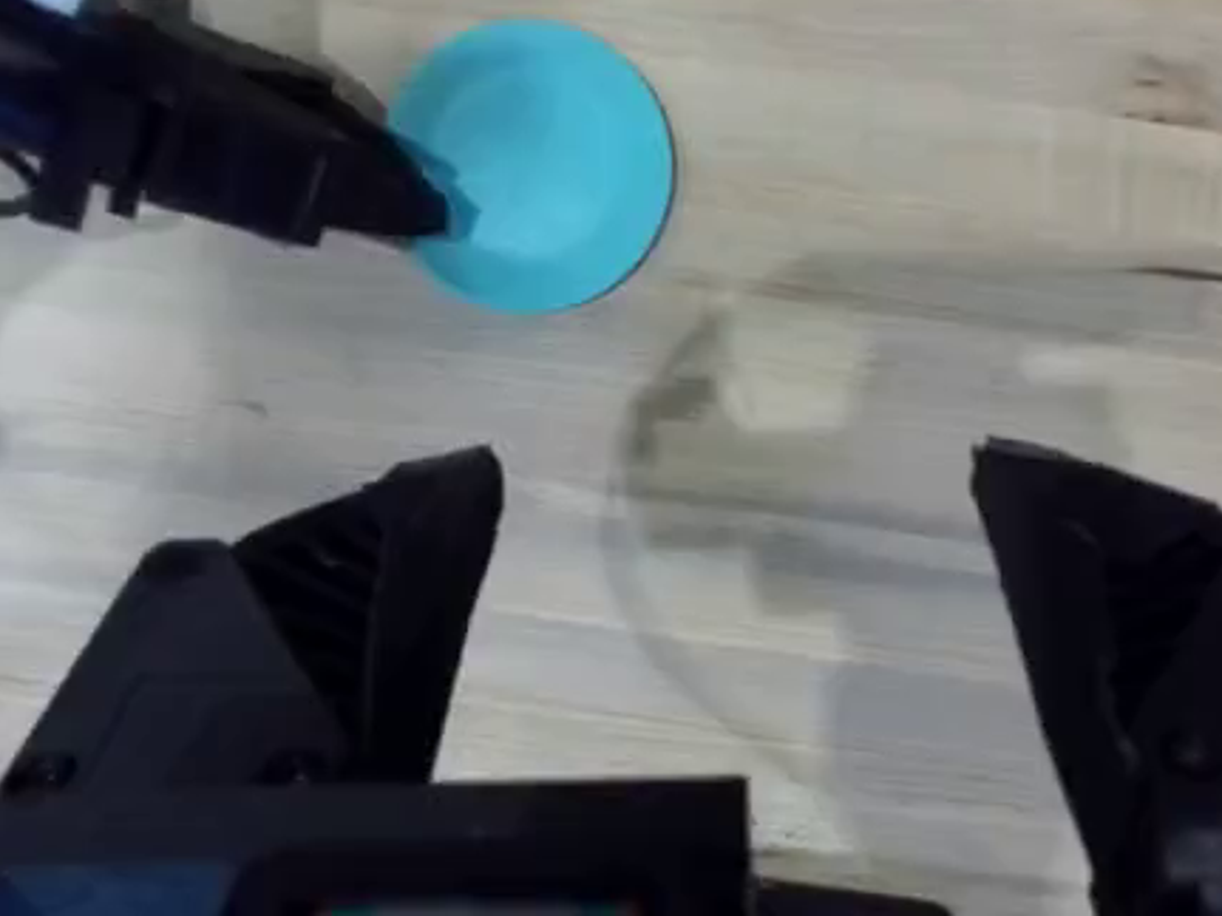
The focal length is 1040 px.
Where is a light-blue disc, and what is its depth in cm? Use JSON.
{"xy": [525, 112], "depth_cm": 41.1}
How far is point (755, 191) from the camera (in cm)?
41.9
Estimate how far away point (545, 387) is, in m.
0.42
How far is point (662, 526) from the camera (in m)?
0.43
